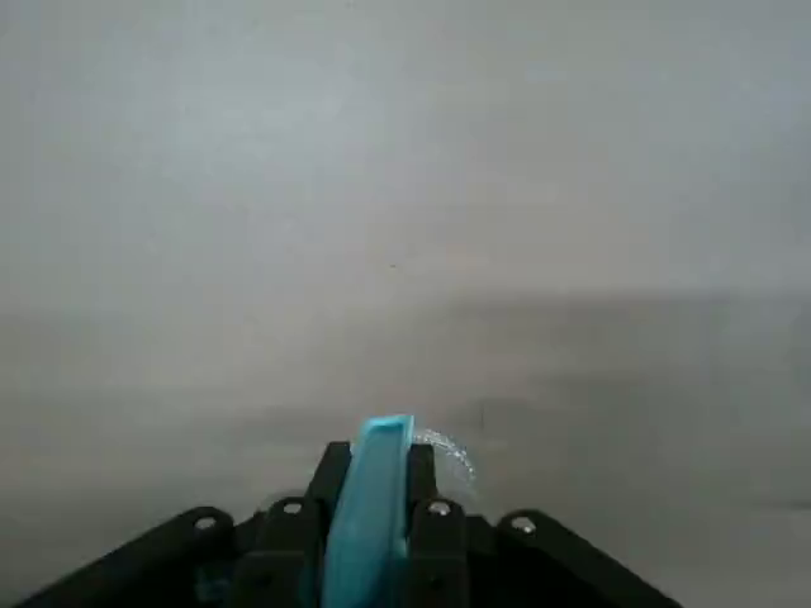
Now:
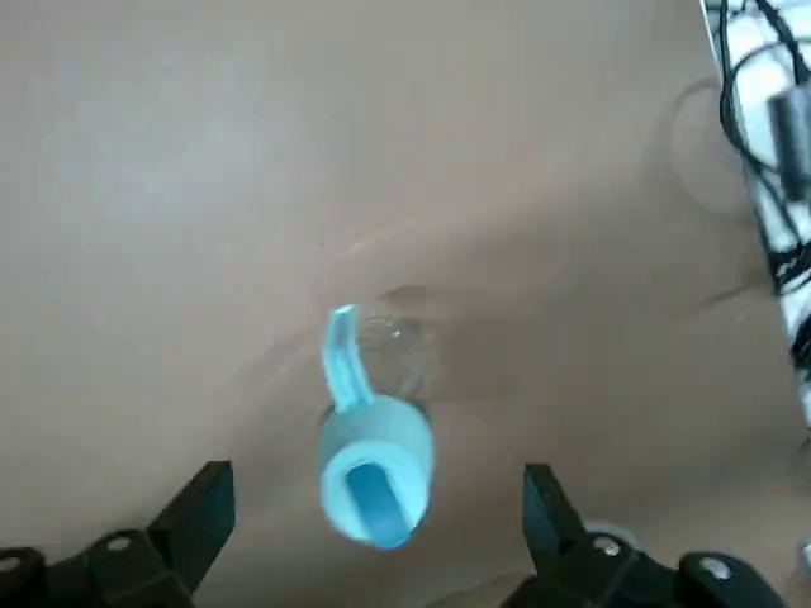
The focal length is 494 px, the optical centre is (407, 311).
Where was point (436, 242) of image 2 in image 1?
[527, 313]
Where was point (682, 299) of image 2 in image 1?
[781, 483]
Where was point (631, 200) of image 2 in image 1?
[769, 350]
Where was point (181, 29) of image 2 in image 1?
out of view
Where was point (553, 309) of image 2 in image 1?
[627, 438]
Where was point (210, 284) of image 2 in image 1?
[253, 262]
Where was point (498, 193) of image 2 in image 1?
[621, 284]
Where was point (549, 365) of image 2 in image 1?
[597, 498]
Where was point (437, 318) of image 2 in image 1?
[493, 398]
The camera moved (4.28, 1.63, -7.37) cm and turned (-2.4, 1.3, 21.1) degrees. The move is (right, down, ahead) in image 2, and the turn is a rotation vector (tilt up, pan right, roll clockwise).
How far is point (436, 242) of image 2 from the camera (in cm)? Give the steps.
Match in image 1: (527, 313)
Lens distortion: small
Without the rotation = (527, 313) rotated by (2.4, -1.3, -21.1) degrees = (505, 252)
Disparity in x = 505 - 436 = 69 px
Pixels from centre = 505 - 407 = 98 px
Depth = (focal length · move right - pixels from centre · move ahead) / disparity = (494 · 4.28 - 98 · (-7.37)) / 69 = (2114.32 - (-722.26)) / 69 = 2836.58 / 69 = 41.1 cm
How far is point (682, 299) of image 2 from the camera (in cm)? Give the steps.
Match in image 1: (781, 483)
Lens distortion: small
Without the rotation = (781, 483) rotated by (2.4, -1.3, -21.1) degrees = (793, 318)
Disparity in x = 793 - 682 = 111 px
Pixels from centre = 793 - 407 = 386 px
Depth = (focal length · move right - pixels from centre · move ahead) / disparity = (494 · 4.28 - 386 · (-7.37)) / 111 = (2114.32 - (-2844.82)) / 111 = 4959.14 / 111 = 44.7 cm
